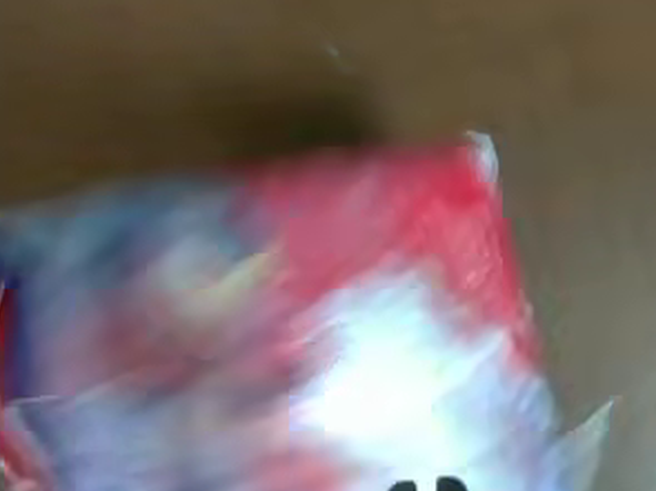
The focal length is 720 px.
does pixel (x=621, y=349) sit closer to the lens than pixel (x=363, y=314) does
Nope

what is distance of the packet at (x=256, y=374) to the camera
About 15.5 cm

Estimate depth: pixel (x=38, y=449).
About 15.8 cm

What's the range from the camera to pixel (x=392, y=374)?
About 15.7 cm

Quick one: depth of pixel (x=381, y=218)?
About 15.8 cm

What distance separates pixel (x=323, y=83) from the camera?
About 22.1 cm

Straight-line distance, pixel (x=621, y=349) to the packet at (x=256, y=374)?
About 13.3 cm

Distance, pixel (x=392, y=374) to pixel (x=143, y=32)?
About 12.6 cm

